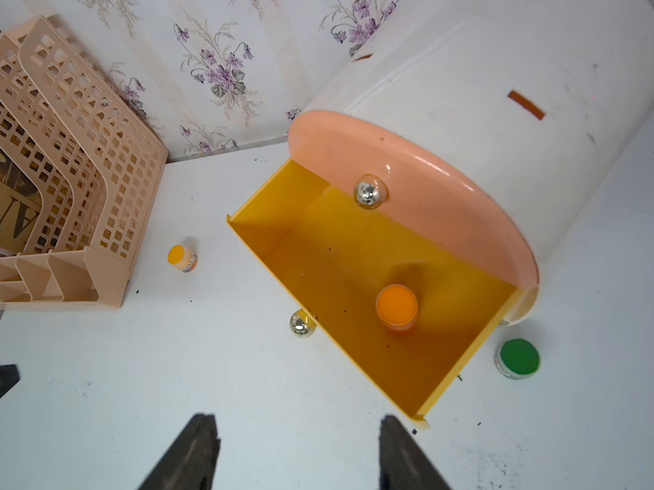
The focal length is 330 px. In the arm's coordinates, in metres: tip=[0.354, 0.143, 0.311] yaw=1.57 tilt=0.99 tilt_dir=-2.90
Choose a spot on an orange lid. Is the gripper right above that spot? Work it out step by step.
Orange lid: at (396, 302)
Spot straight below the gripper: (388, 432)
Gap right in the picture ≈ 0.030 m
Gap up in the picture ≈ 0.089 m
Picture right, in the arm's axes = (cos(yaw), sin(yaw)) = (cos(1.57), sin(1.57)) = (0.001, 1.000)
Picture up, in the arm's axes = (-sin(yaw), cos(yaw)) = (-1.000, 0.001)
Move = gap right * picture right + gap up * picture up = 0.030 * (0.001, 1.000) + 0.089 * (-1.000, 0.001) = (-0.089, 0.030) m
Target = tip + move = (0.354, 0.143) + (-0.089, 0.030) = (0.265, 0.173) m
Length of the move = sqrt((-0.089)^2 + 0.030^2) = 0.094 m
Lined up (within 0.02 m)? 0.094 >= 0.02, so no
